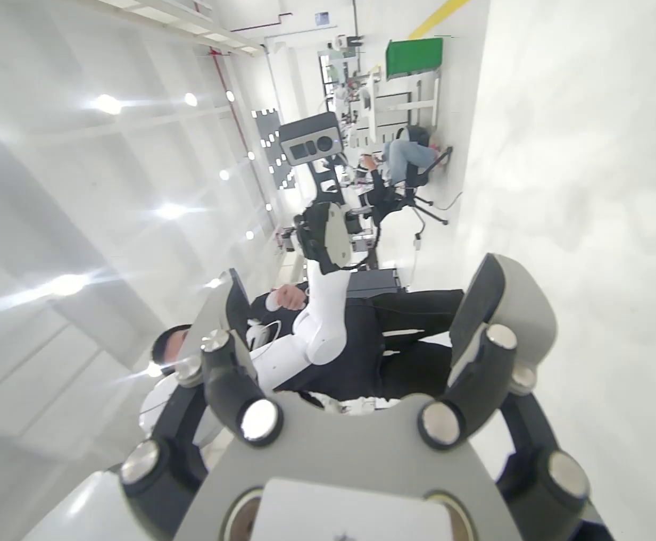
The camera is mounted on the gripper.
### Depth check: is the point at 84,38 in front of the point at 476,18 from the camera's point of view? Reply YES or NO.
NO.

### Is the camera more than 0.7 m away from the point at 450,9? Reply YES or NO.
YES.

### I'd like the distance from the camera to the point at 266,116. Round it.
5.8 m.

### Estimate how far from the lens the point at 414,168 is. Round it.
2.1 m.

